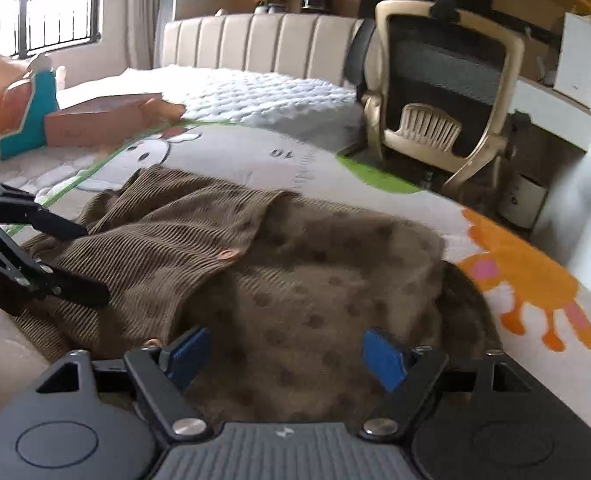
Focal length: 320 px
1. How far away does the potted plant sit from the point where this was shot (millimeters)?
potted plant not visible
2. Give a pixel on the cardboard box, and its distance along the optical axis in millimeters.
(106, 113), 435 mm
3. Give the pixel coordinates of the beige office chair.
(432, 105)
